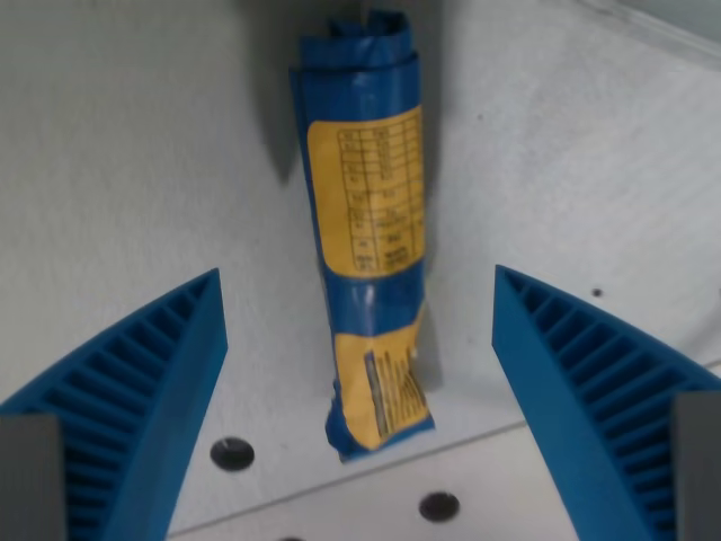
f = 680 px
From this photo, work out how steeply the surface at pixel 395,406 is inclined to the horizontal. 26 degrees.
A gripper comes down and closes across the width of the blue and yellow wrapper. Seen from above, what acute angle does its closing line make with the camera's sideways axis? 2 degrees.
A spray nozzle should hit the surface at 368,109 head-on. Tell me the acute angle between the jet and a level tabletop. 84 degrees.
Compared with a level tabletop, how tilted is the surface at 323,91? 35 degrees.
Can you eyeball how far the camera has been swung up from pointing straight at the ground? 27 degrees.
